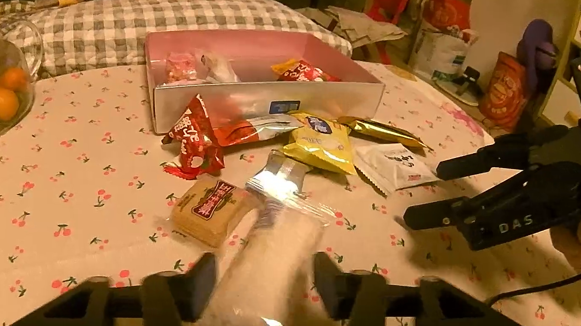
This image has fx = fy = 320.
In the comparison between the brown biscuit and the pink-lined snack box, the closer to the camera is the brown biscuit.
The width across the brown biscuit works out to 4.5 centimetres.
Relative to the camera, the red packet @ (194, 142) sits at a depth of 23.7 centimetres.
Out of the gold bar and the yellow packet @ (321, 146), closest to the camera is the yellow packet.
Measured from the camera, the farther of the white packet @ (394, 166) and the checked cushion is the checked cushion.
